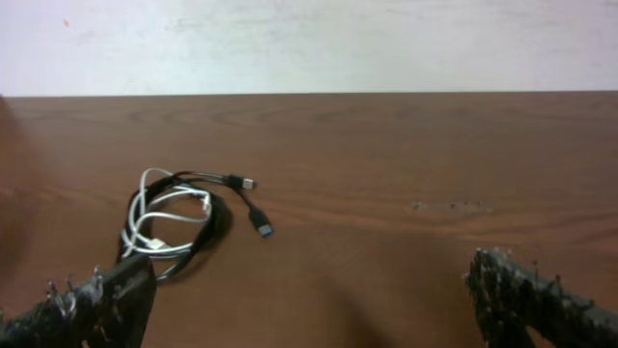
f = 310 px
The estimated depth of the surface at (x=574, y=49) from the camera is 47.8 cm.
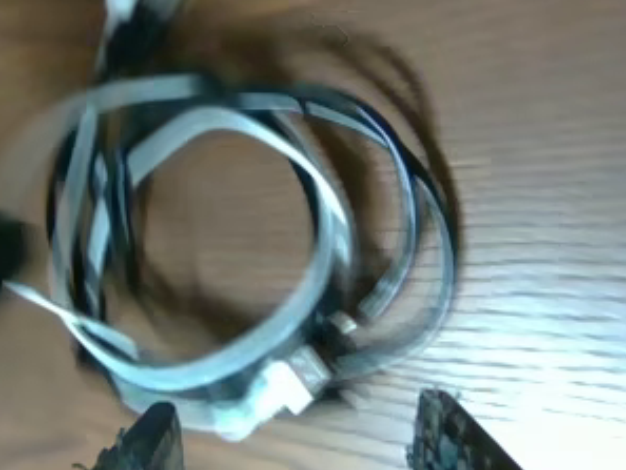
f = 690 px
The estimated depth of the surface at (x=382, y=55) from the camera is 21.3 cm.
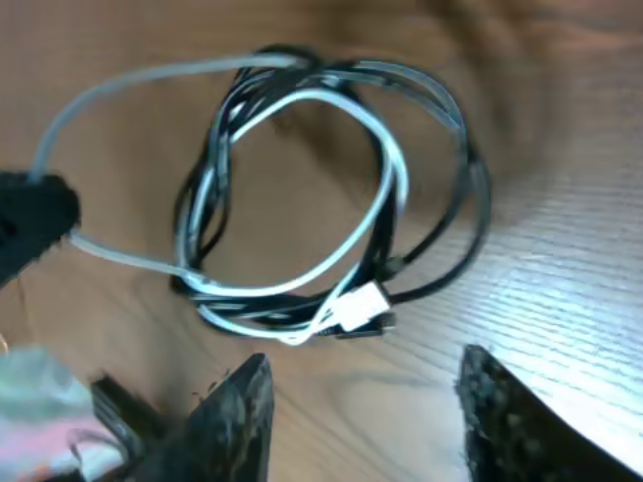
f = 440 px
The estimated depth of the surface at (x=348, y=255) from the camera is 28.0 cm.
